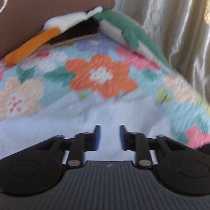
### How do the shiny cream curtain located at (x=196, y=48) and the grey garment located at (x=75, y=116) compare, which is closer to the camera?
grey garment

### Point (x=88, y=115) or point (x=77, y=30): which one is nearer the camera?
point (x=88, y=115)

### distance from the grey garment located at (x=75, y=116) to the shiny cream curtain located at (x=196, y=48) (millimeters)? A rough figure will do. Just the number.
625

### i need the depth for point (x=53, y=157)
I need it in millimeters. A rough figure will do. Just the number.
64

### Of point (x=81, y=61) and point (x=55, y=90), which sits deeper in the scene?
point (x=81, y=61)

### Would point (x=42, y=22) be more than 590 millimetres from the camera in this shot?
no

